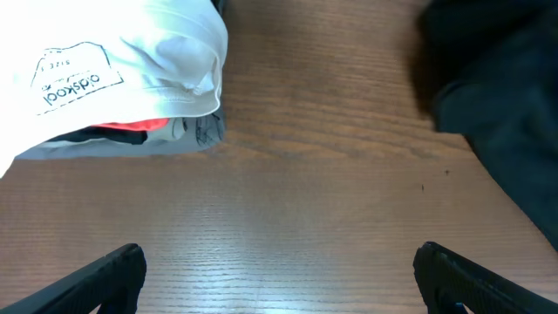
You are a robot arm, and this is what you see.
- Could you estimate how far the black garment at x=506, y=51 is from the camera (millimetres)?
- Approximately 269 mm.
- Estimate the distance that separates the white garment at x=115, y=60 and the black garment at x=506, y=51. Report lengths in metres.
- Just about 0.339 m.
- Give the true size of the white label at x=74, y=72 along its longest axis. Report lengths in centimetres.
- Looks like 5.0 cm.
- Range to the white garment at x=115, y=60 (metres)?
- The white garment at x=115, y=60 sits about 0.182 m away.
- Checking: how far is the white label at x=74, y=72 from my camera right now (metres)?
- About 0.177 m.
